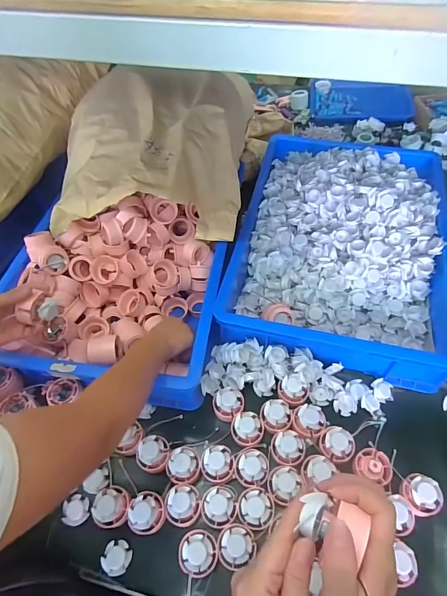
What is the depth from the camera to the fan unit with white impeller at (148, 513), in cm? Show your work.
Opposite edges: (146, 491), (146, 535)
Actual size across the view ≈ 6.6 cm
Apparent size = 535 - 491 = 44 px
Focal length ≈ 360 px
Distance from the camera = focal length * actual size / apparent size = 360 * 6.6 / 44 = 54.0 cm
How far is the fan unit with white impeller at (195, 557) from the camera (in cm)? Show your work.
Opposite edges: (198, 529), (198, 578)
Actual size across the view ≈ 6.9 cm
Apparent size = 578 - 529 = 49 px
Distance from the camera = focal length * actual size / apparent size = 360 * 6.9 / 49 = 50.7 cm
